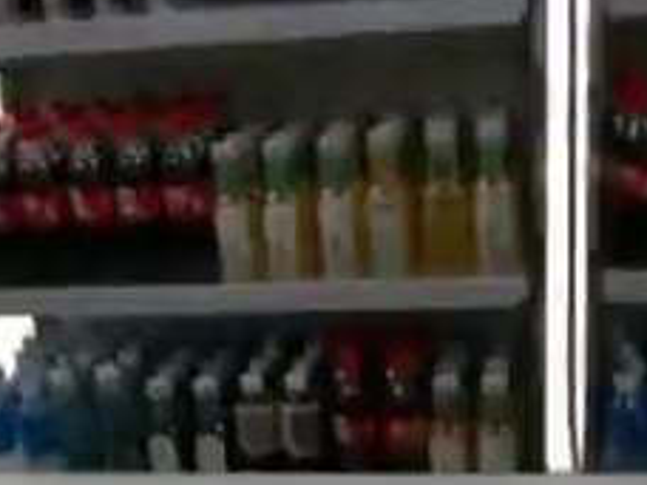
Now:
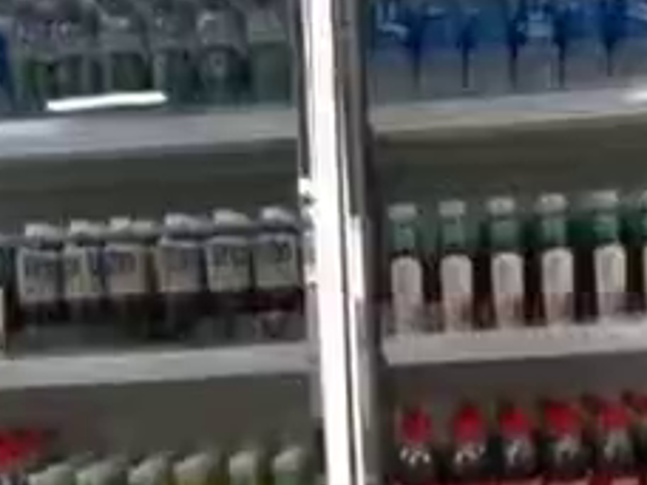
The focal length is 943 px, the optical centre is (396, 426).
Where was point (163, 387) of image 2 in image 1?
[335, 43]
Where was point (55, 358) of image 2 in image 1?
[233, 10]
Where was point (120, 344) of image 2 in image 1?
out of view
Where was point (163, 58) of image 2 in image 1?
out of view
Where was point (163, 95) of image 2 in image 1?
out of view
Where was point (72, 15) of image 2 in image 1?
out of view
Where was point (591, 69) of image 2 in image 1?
out of view
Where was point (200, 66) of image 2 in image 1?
out of view
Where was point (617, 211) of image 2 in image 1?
out of view
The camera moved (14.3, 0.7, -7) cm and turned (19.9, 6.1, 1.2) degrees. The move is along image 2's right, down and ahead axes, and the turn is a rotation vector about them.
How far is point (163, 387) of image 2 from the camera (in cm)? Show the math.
Match in image 1: (335, 43)
Lens distortion: small
Without the rotation = (335, 43) rotated by (-19.9, -6.1, -1.2) degrees = (236, 390)
Shift in x = 236 − 163 = 73 px
Pixels from centre = 236 − 396 = -160 px
Depth = (focal length × move right − pixels from centre × move ahead) ÷ shift = (943 × 14.3 − (-160) × (-7)) ÷ 73 = (13484.9 − 1120) ÷ 73 = 12364.9 ÷ 73 = 169.4 cm
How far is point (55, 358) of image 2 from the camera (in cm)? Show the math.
Match in image 1: (233, 10)
Lens distortion: small
Without the rotation = (233, 10) rotated by (-19.9, -6.1, -1.2) degrees = (140, 361)
Shift in x = 140 − 55 = 85 px
Pixels from centre = 140 − 396 = -256 px
Depth = (focal length × move right − pixels from centre × move ahead) ÷ shift = (943 × 14.3 − (-256) × (-7)) ÷ 85 = (13484.9 − 1792) ÷ 85 = 11692.9 ÷ 85 = 137.6 cm
